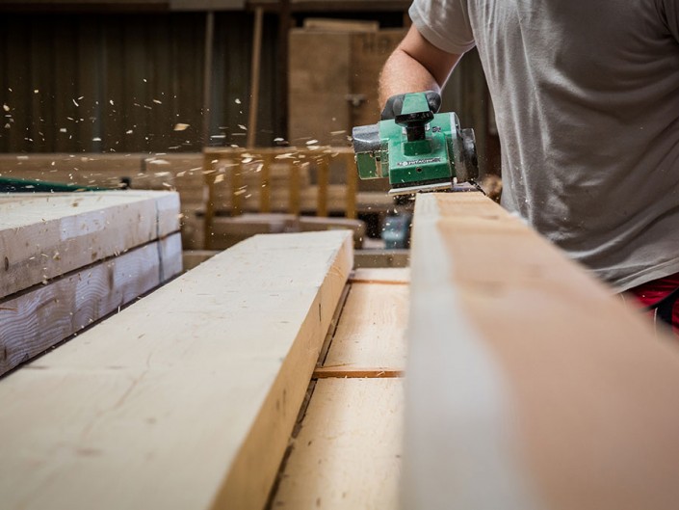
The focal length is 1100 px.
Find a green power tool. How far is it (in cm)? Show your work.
Location: (417, 149)
Opposite edges: (353, 143), (476, 155)
Apparent size = sqrt((476 - 353)^2 + (155 - 143)^2) = 124 px
Actual size ≈ 18.0 cm
Distance from the camera = focal length * actual size / apparent size = 1100 * 18.0 / 124 = 159.7 cm
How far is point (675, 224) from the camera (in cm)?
149.4
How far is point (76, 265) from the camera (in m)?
1.643
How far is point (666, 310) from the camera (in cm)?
147.9
